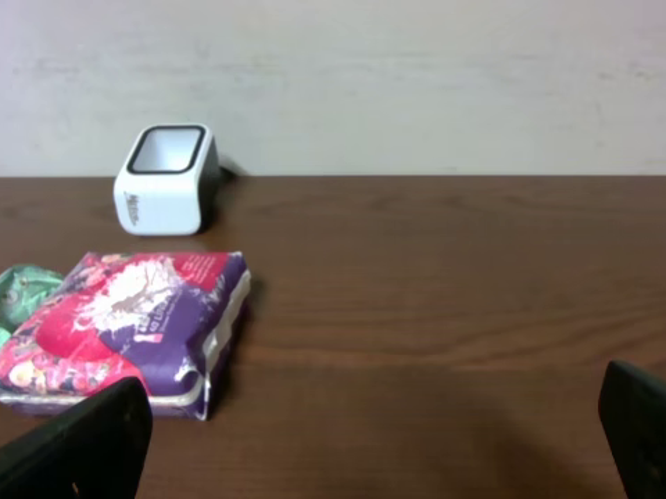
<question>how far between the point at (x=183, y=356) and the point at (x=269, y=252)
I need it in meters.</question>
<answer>roughly 0.200 meters</answer>
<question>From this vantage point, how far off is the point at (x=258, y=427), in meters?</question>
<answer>roughly 0.283 meters</answer>
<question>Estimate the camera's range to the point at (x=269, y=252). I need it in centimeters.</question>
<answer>roughly 45.3 centimeters</answer>
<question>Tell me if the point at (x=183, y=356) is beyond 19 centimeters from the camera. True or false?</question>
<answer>true</answer>
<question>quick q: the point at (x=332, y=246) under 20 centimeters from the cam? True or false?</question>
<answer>false</answer>
